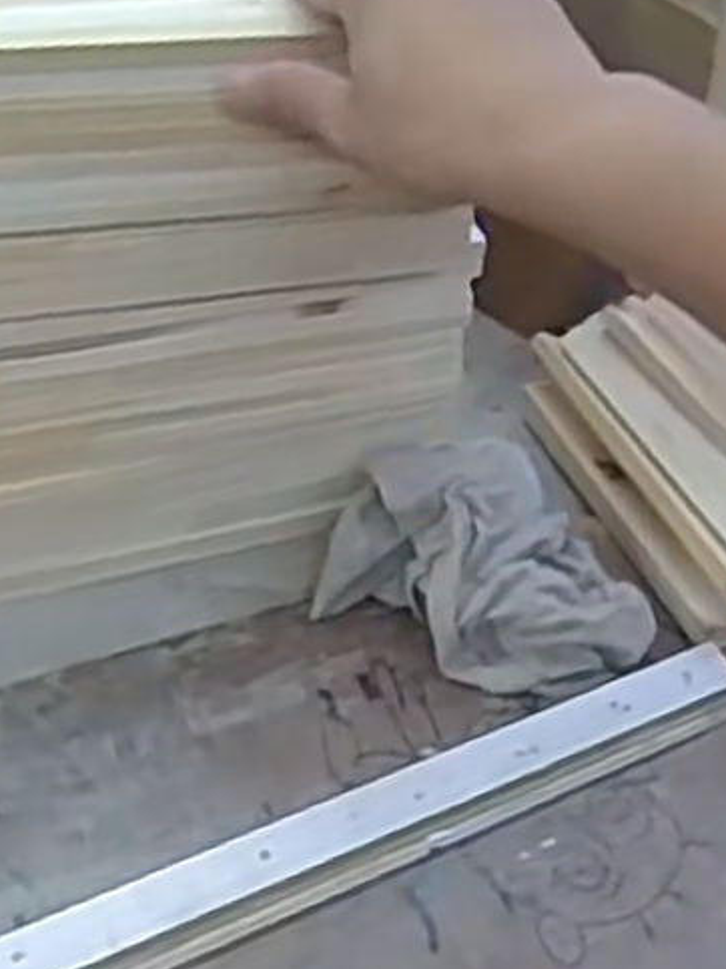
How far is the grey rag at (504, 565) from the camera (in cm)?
67.9
